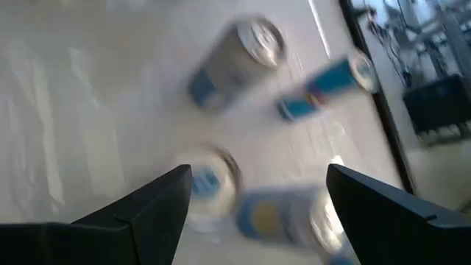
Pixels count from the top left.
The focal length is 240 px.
(1) The silver can at 247,56, length end to end (centimetres)? Number only.
Solution: 12.9
(2) In this image, is the silver can at 247,56 narrower than 10 centimetres?
Solution: yes
(3) Work out how far the blue can at 350,73 is from the silver can at 247,56. I need it in centimetres. Number only.
Solution: 13.5
(4) Which is nearer to the camera, would you say: the blue can at 350,73 or the silver can at 247,56?
Solution: silver can
